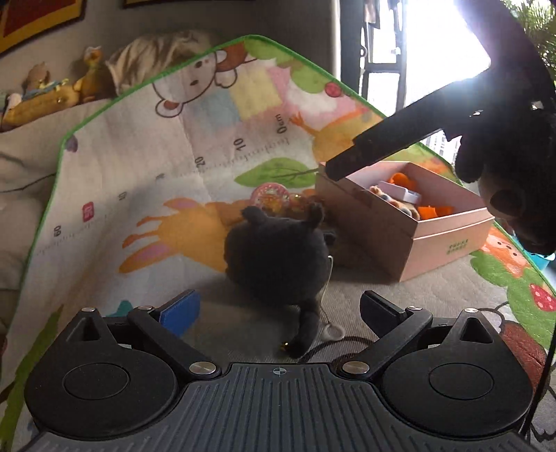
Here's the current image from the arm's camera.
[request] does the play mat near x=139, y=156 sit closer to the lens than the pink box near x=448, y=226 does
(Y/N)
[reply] N
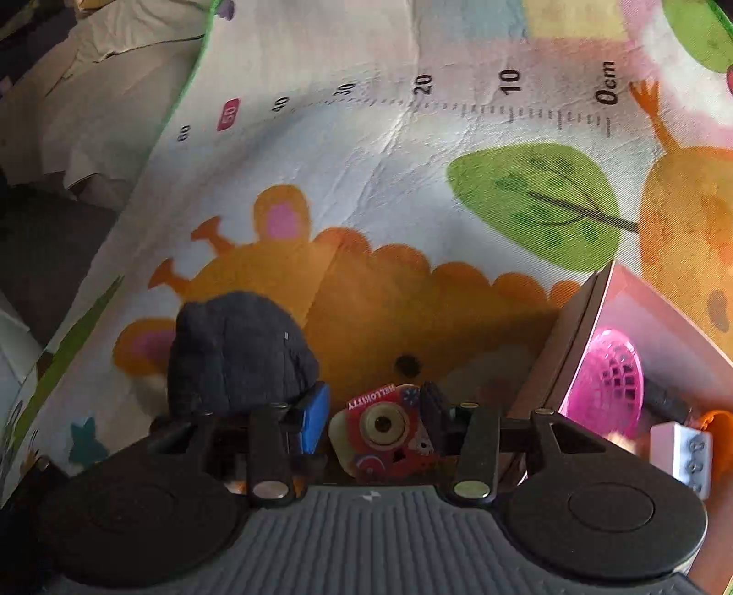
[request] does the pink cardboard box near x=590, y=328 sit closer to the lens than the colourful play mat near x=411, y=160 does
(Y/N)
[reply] Y
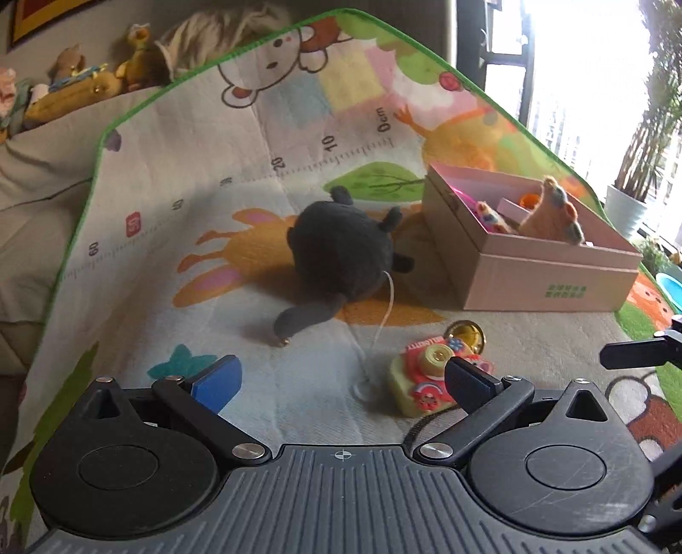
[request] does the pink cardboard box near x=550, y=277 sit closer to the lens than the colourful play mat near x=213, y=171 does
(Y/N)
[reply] Y
